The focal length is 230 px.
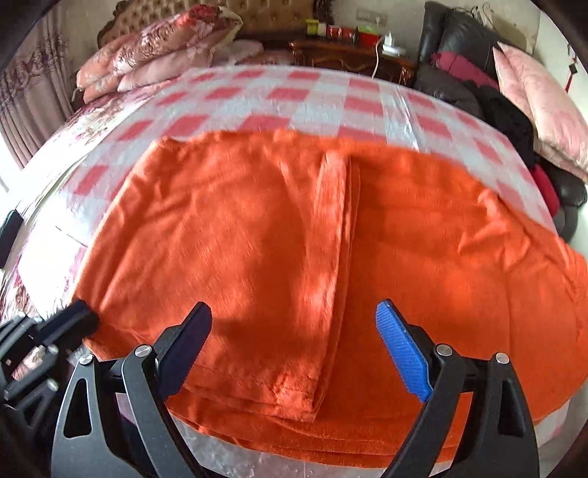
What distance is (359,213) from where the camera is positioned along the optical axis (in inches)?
6.18

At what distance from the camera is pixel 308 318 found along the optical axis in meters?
0.12

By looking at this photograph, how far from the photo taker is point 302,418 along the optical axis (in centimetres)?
9.3

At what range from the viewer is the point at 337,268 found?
0.14 meters

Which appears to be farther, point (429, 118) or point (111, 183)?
point (429, 118)

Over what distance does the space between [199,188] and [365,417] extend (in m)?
0.20

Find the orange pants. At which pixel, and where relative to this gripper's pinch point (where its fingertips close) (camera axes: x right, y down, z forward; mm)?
(294, 239), offset (-2, -39, 18)

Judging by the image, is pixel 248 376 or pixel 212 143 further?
pixel 212 143

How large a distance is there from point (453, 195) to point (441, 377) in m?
0.15

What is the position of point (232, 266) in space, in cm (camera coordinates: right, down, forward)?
(-3.9, 1.4, 13.8)

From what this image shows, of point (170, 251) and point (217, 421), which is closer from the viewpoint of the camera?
point (217, 421)

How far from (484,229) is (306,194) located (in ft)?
0.49

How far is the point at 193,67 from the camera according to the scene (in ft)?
2.47

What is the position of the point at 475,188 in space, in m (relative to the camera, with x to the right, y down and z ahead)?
(0.160, -0.050, 0.150)

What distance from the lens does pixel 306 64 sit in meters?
0.80

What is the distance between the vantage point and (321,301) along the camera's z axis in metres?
0.13

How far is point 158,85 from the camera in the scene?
76.6 centimetres
